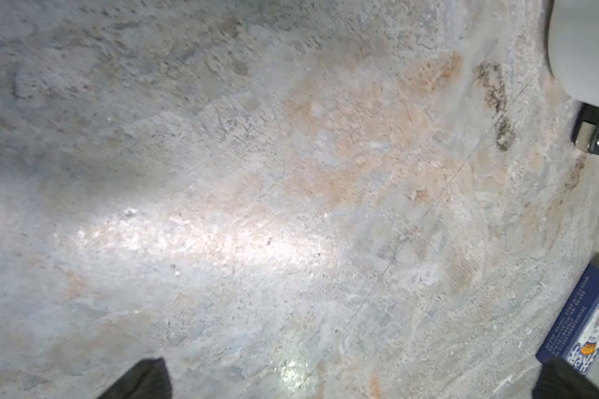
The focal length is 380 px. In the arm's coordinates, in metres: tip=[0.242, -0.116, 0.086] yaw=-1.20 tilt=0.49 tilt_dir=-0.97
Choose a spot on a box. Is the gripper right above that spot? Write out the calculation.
Box: at (598, 300)
Where the gripper would land: (264, 227)
Gap right in the picture ~ 0.257 m
Gap up in the picture ~ -0.122 m
Picture right, in the arm's axes = (cos(yaw), sin(yaw)) = (cos(-1.20), sin(-1.20)) = (0.362, -0.932)
Picture up, in the arm's axes = (-sin(yaw), cos(yaw)) = (0.932, 0.362)
Move = gap right * picture right + gap up * picture up = 0.257 * (0.362, -0.932) + (-0.122) * (0.932, 0.362) = (-0.021, -0.284) m
New position = tip + move = (0.242, -0.116) + (-0.021, -0.284) = (0.221, -0.400) m
Length of the move = sqrt((-0.021)**2 + (-0.284)**2) = 0.285 m
Lined up (within 0.02 m)? 0.285 >= 0.02, so no
